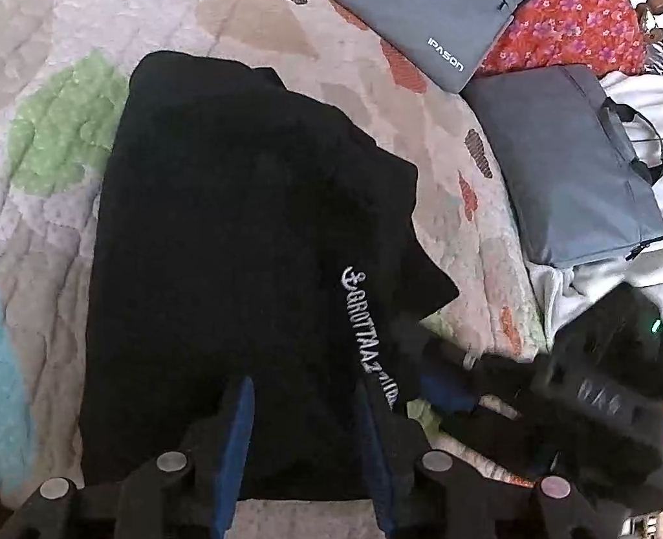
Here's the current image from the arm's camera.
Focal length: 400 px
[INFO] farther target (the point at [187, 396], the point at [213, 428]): The point at [187, 396].
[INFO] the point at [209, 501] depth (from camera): 0.07 m.
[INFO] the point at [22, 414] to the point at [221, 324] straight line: 0.09 m.
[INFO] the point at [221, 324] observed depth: 0.14 m.
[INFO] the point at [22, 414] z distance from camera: 0.11 m.
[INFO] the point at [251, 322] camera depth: 0.15 m.
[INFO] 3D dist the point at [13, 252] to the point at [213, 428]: 0.11 m.
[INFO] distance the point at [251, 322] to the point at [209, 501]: 0.08 m.
